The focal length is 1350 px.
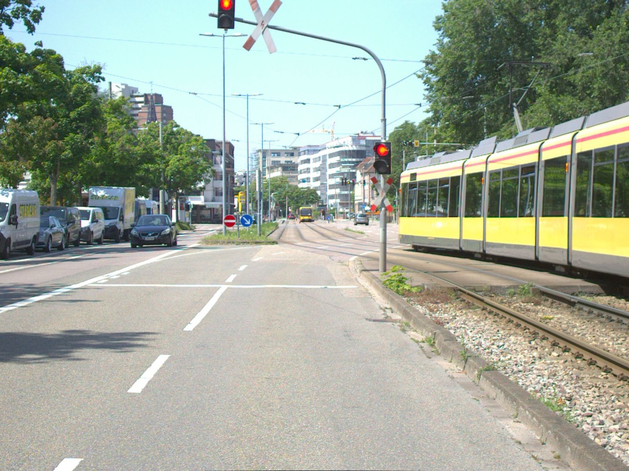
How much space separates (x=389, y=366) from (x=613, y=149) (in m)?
12.4

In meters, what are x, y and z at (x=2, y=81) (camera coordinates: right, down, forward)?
(-11.74, -5.76, 50.52)

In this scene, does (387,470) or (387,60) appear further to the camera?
(387,60)

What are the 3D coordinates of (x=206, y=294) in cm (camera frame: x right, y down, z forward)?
(-199, 108, 2472)

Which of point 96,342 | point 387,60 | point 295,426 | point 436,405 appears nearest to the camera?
point 295,426

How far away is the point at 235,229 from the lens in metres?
66.2

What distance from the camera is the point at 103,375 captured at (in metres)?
12.6

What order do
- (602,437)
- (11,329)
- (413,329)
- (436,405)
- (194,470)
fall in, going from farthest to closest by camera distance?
(413,329), (11,329), (436,405), (602,437), (194,470)

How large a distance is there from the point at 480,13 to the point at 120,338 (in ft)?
192

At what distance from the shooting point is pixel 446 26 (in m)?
75.6

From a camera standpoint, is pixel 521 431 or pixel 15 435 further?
pixel 521 431

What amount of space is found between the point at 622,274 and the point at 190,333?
9.63 metres

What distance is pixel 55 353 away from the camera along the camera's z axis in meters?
14.4

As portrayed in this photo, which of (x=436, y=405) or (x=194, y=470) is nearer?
(x=194, y=470)

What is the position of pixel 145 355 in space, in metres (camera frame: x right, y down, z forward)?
(-1.80, 1.27, 14.32)

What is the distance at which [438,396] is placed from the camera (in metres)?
11.6

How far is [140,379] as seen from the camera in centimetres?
1230

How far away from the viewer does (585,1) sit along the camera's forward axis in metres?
70.3

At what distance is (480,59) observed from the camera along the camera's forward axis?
241 feet

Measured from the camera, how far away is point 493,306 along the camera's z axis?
2154 cm

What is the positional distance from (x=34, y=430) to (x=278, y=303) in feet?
44.6

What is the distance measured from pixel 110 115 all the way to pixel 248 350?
6010 cm

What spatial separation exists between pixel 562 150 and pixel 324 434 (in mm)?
20863
